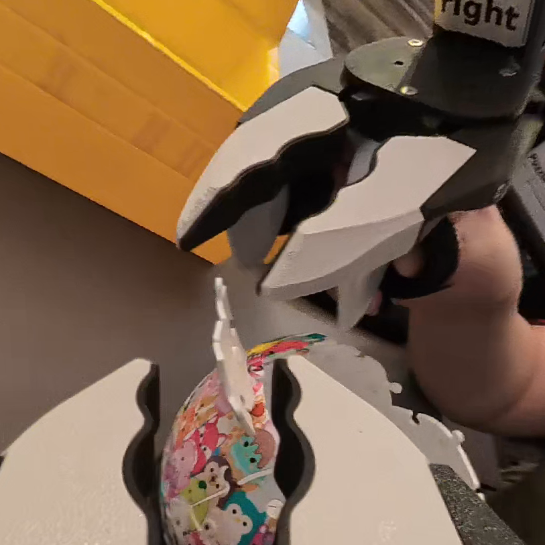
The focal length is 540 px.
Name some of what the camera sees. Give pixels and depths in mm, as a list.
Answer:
- colourful cartoon-printed puzzle ball (216, 515): 163 mm

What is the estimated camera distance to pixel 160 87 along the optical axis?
25.3cm

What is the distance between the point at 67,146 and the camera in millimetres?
280

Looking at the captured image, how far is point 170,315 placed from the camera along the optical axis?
307mm

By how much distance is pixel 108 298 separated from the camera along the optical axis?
283mm

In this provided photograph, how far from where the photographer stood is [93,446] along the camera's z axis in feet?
0.29

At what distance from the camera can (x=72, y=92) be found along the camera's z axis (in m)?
0.26
